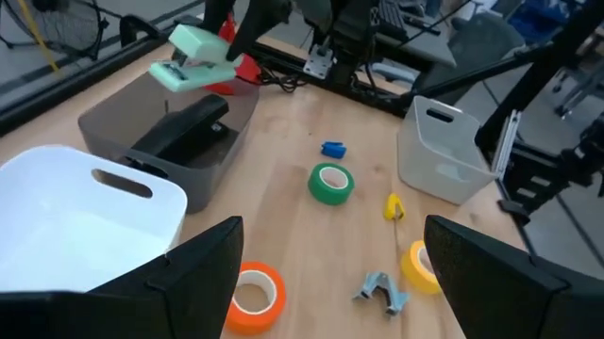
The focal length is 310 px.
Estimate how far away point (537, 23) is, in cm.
388.3
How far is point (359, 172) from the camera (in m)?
0.495
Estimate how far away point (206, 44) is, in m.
0.284
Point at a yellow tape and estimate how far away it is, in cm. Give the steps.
Pixel: (416, 265)
Endpoints: (410, 249), (426, 293)
Apparent size = √((426 − 410)² + (293 − 249)²) = 47 px
Real size ≈ 5.4 cm
Depth = focal length × real size / apparent size = 310 × 5.4 / 47 = 35.6 cm
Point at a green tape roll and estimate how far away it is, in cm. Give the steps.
Pixel: (330, 182)
Endpoints: (311, 174), (350, 193)
Apparent size = √((350 − 311)² + (193 − 174)²) = 43 px
Real size ≈ 5.9 cm
Depth = focal length × real size / apparent size = 310 × 5.9 / 43 = 42.5 cm
